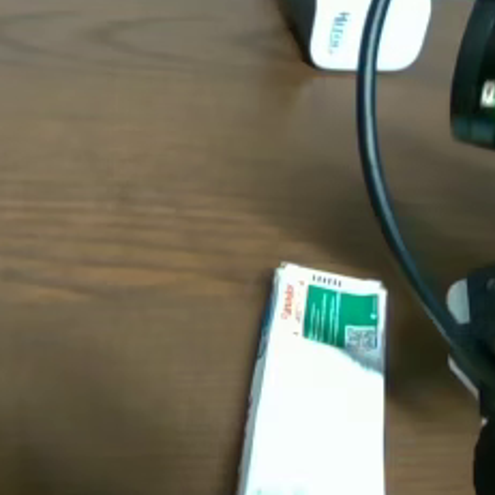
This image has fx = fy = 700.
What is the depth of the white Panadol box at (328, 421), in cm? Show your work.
Actual size ~ 5.3 cm
Opposite edges: (249, 410), (381, 429)
Size in the image = sqrt((381 - 249)**2 + (429 - 410)**2) = 133 px
Distance = focal length * actual size / size in the image = 700 * 5.3 / 133 = 27.9 cm
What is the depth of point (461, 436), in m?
0.303
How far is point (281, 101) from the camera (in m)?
0.481
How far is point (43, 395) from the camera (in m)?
0.294
